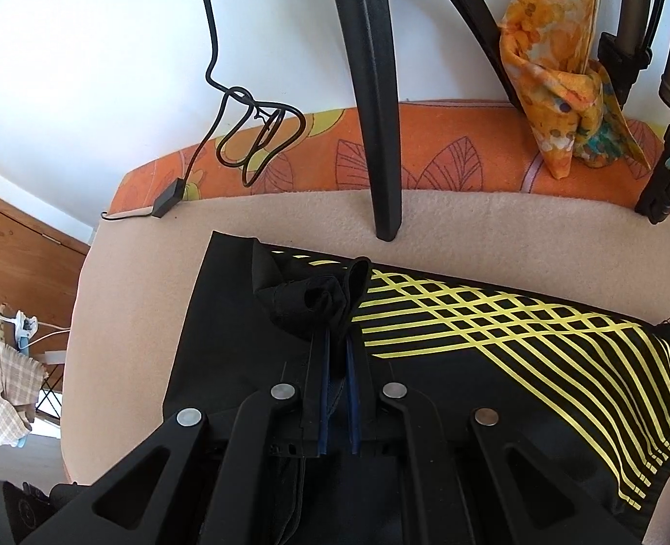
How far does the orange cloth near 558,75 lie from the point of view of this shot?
3.0 in.
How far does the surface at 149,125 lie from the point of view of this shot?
11.7 in.
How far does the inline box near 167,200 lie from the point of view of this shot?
10.5 in.
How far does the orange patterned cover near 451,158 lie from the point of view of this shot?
6.7 in.
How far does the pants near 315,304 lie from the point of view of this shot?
4.3 in.
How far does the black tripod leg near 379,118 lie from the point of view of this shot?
4.3 in.
